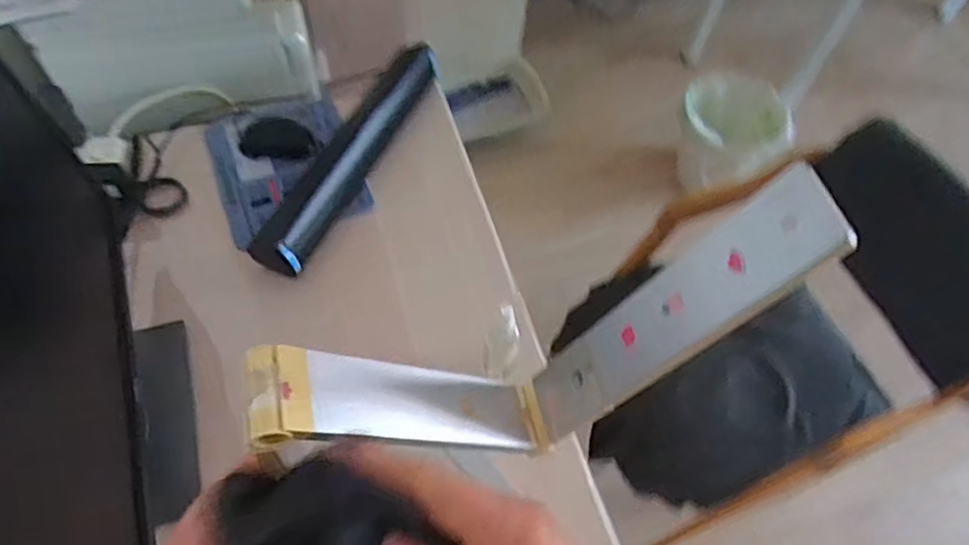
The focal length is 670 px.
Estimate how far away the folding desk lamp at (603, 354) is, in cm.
33.0
